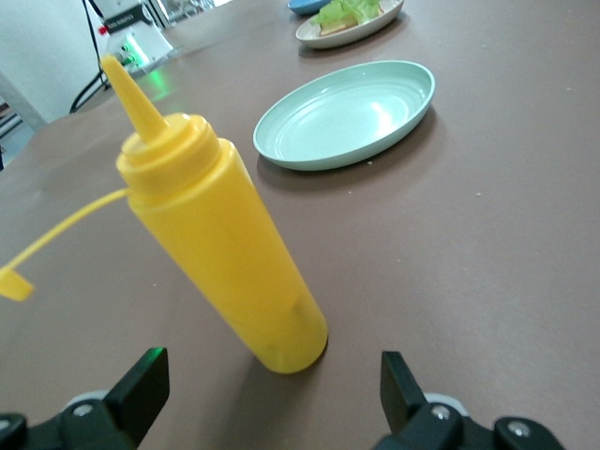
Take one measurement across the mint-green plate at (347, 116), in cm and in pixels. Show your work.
Actual size ≈ 19.0 cm
Edges: (258, 150), (434, 82)
Apparent size = √((434 − 258)² + (150 − 82)²) = 189 px
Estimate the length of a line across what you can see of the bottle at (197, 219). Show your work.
Actual size ≈ 4.4 cm
Edges: (164, 247), (249, 176)
Apparent size = √((249 − 164)² + (247 − 176)²) = 111 px
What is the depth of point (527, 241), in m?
0.221
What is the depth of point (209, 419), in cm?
21.0
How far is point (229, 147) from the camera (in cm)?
13.9
